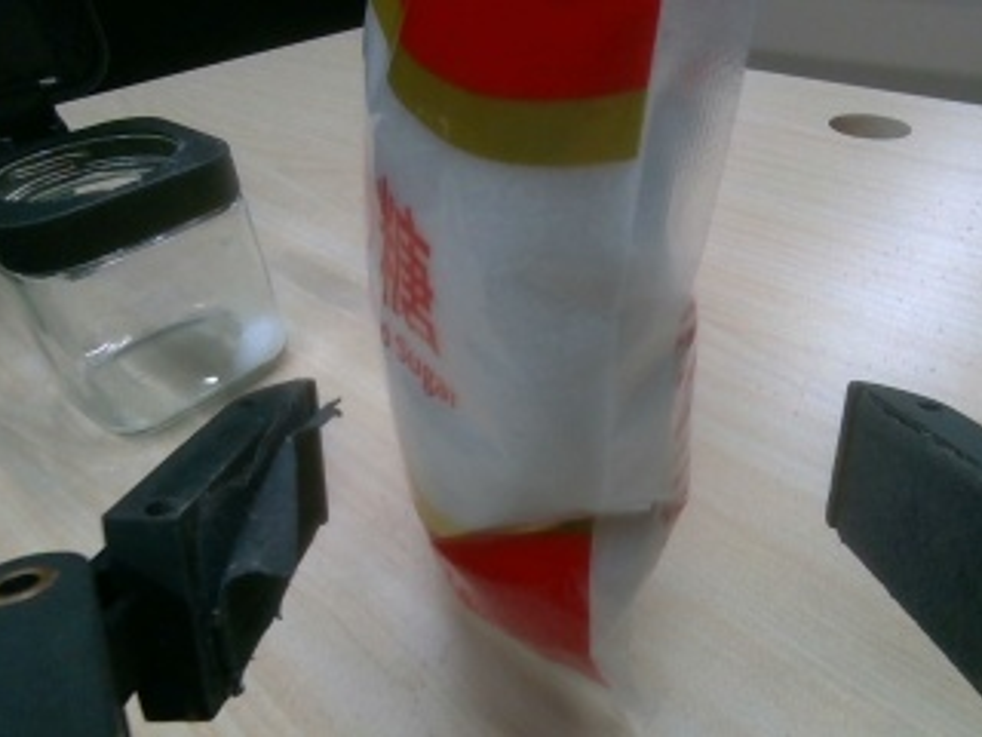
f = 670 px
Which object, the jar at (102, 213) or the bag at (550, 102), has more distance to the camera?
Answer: jar
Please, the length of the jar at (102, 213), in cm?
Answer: 10.5
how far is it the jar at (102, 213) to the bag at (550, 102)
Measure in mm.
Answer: 168
